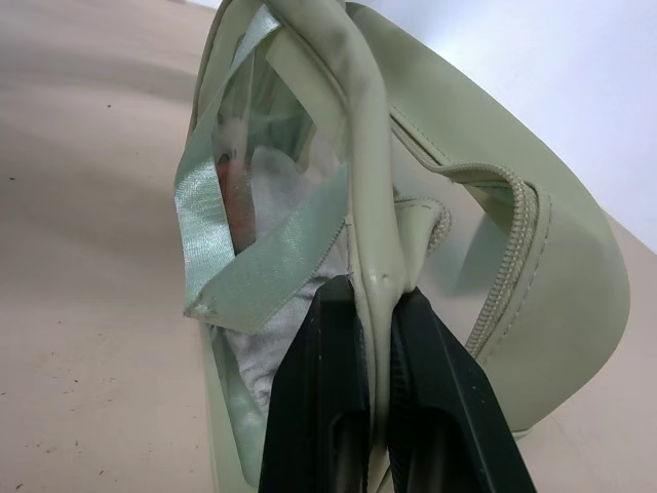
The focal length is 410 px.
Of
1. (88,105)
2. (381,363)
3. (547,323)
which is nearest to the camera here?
(381,363)

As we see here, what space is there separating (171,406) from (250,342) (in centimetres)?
4.5

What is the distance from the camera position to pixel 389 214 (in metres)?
0.08

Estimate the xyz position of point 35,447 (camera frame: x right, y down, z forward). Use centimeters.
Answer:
(-10.5, 7.3, 14.6)

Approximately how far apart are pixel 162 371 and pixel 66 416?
1.56 inches

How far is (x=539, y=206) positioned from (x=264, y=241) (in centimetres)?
6.7

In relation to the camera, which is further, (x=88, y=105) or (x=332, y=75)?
(x=88, y=105)

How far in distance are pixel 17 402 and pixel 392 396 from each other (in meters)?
0.16

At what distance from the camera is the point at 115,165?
28.1 centimetres

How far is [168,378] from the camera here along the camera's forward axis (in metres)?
0.18

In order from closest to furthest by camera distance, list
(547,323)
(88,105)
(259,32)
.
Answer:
(547,323) → (259,32) → (88,105)

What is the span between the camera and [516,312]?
3.42 inches

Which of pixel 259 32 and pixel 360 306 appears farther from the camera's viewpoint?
pixel 259 32

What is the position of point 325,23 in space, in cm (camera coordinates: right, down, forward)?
(0.1, -7.0, 12.7)

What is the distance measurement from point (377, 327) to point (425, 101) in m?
0.09

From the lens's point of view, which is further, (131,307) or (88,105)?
(88,105)

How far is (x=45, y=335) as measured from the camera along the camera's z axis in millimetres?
177

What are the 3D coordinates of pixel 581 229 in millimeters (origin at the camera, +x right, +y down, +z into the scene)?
(59, -4, 92)

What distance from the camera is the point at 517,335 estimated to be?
0.296 ft

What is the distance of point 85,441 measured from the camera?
5.99 inches

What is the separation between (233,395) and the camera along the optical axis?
0.17m

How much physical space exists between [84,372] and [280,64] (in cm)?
15.0

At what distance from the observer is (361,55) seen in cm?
11.4
